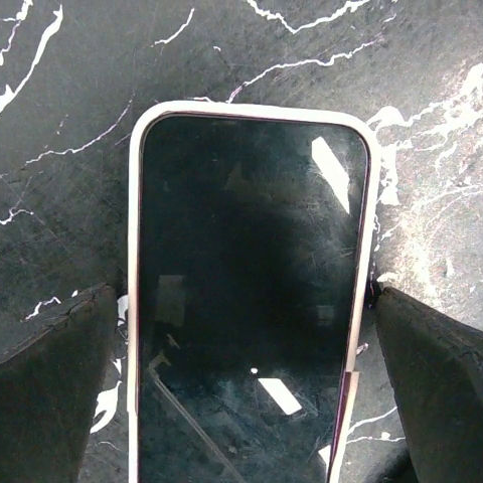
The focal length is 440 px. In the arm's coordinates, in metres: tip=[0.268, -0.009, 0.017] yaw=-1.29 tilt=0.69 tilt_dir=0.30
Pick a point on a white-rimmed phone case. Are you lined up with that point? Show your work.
White-rimmed phone case: pixel (189, 108)
Going straight down, the gripper lands at: (244, 297)
Error right in the picture ~ -0.017 m
Error up in the picture ~ 0.061 m
Picture right, in the arm's axes = (cos(yaw), sin(yaw)) = (cos(-1.29), sin(-1.29)) = (0.277, -0.961)
Picture up, in the arm's axes = (-sin(yaw), cos(yaw)) = (0.961, 0.277)
Move = error right * picture right + error up * picture up = -0.017 * (0.277, -0.961) + 0.061 * (0.961, 0.277) = (0.054, 0.033) m
Target = tip + move = (0.268, -0.009) + (0.054, 0.033) = (0.322, 0.024) m
Length of the move = sqrt(0.054**2 + 0.033**2) = 0.063 m
Lined up (within 0.02 m)? 0.063 >= 0.02, so no
